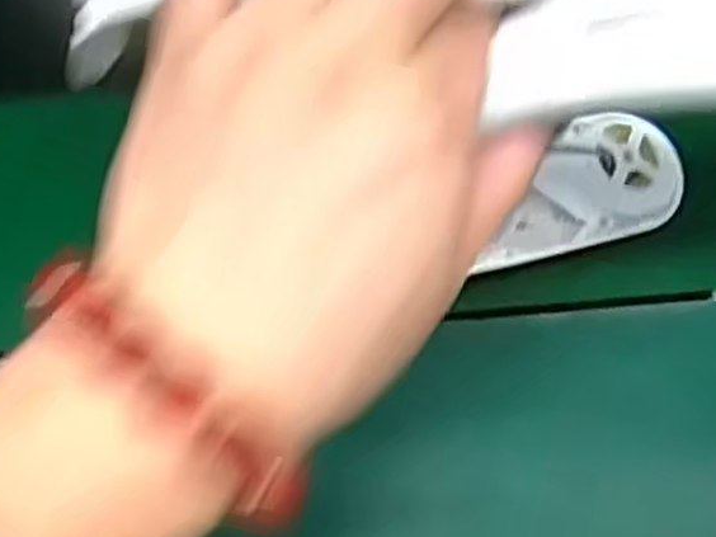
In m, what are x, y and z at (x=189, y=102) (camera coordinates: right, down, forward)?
(-0.038, -0.037, 0.217)

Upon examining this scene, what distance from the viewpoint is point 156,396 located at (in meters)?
0.196

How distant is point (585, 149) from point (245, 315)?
21.4cm

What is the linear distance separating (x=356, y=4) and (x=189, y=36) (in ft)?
0.137

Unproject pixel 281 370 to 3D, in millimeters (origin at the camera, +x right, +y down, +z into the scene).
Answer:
(-16, 21, 204)

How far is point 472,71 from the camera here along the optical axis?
0.218 meters

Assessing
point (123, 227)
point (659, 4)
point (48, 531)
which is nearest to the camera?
point (48, 531)

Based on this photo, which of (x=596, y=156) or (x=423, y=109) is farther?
(x=596, y=156)

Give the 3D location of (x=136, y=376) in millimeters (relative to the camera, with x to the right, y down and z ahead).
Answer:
(-45, 22, 197)

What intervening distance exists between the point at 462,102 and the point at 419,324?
0.167 ft

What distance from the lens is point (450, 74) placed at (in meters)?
0.214

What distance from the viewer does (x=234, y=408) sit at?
7.91 inches

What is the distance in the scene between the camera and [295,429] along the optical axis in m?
0.209

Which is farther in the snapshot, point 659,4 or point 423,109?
point 659,4

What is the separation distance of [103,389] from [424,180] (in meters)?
0.079

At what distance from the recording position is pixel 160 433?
0.641ft

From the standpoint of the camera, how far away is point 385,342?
8.44 inches

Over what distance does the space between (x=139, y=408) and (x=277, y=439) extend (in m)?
0.030

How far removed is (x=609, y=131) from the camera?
0.381m

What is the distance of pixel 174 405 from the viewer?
197mm

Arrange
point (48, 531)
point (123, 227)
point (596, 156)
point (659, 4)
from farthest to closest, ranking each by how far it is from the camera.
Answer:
point (596, 156)
point (659, 4)
point (123, 227)
point (48, 531)
